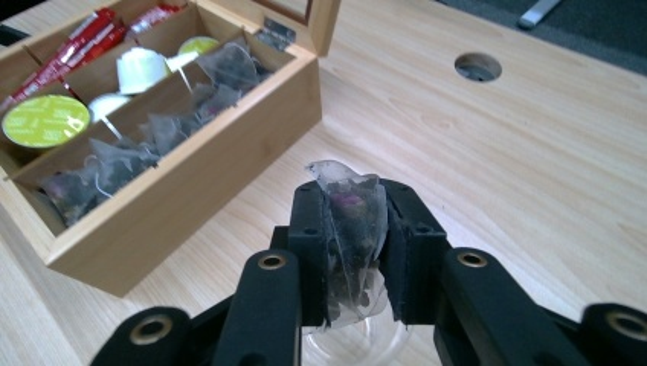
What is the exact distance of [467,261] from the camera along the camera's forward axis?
7.1 cm

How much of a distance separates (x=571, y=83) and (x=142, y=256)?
1.413ft

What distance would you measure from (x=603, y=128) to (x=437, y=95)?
0.153 metres

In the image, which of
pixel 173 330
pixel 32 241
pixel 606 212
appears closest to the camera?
pixel 173 330

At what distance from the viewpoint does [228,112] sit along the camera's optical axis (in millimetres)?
238

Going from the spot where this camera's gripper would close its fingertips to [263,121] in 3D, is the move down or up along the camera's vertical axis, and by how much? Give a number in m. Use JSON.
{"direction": "up", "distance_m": 0.055}

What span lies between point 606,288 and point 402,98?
22.8cm

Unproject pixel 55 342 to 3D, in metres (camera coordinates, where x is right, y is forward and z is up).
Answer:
(-0.187, 0.231, -0.112)

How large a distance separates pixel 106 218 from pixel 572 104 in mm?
411

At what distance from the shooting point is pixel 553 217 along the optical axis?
263 millimetres

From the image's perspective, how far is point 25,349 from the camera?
0.230m

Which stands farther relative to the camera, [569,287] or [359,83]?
[359,83]

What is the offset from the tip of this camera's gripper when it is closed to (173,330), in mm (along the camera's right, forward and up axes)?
(-34, -56, -19)

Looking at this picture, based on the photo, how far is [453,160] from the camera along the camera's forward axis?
11.67 inches

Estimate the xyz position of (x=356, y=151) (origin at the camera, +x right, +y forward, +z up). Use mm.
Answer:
(31, 307, 29)

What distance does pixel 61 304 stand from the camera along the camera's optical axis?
0.245 m

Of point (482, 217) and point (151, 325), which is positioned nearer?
point (151, 325)

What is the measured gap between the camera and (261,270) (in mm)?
68

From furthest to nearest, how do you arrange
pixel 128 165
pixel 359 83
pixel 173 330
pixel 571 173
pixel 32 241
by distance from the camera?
pixel 359 83 → pixel 571 173 → pixel 128 165 → pixel 32 241 → pixel 173 330

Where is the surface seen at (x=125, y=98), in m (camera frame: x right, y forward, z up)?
(-0.166, 0.278, 0.071)

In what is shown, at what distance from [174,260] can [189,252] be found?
1.3cm

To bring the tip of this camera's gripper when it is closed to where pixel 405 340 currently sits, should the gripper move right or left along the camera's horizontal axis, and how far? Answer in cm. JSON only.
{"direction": "right", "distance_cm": 4.6}

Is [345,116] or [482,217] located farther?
[345,116]

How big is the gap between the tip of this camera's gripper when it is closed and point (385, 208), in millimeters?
21

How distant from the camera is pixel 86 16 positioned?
0.315 meters

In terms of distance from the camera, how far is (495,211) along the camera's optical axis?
0.269 metres

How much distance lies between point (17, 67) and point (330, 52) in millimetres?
300
